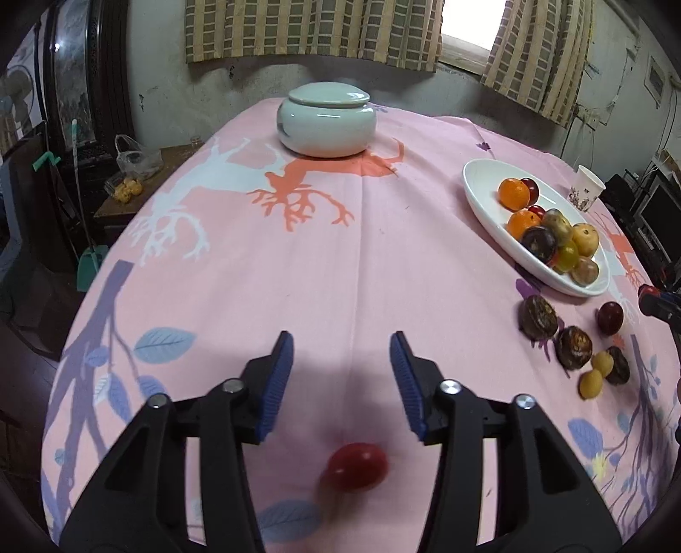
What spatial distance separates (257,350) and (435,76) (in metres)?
1.043

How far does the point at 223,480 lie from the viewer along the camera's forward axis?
38 millimetres

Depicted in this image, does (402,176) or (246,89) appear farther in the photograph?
(246,89)

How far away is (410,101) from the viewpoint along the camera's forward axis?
82.0 cm

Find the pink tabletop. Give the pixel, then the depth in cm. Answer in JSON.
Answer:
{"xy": [340, 255], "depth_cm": 21.1}

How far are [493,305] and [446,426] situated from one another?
17.0cm

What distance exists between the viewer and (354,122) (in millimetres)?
284

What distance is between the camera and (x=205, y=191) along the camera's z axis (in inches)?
9.36

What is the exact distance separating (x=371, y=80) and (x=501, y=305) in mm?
926

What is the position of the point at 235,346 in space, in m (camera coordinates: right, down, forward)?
(-0.066, 0.048, 0.149)

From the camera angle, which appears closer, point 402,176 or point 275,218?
point 275,218

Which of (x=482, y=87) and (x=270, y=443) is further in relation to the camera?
(x=482, y=87)

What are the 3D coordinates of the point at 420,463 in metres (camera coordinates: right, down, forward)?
(0.048, 0.115, 0.119)

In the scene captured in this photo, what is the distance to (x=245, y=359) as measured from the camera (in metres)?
0.145

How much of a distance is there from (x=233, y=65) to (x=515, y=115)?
3.793 feet

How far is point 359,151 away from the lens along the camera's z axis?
0.327m

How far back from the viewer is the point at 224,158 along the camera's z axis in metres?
0.283

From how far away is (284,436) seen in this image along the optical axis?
0.405 feet
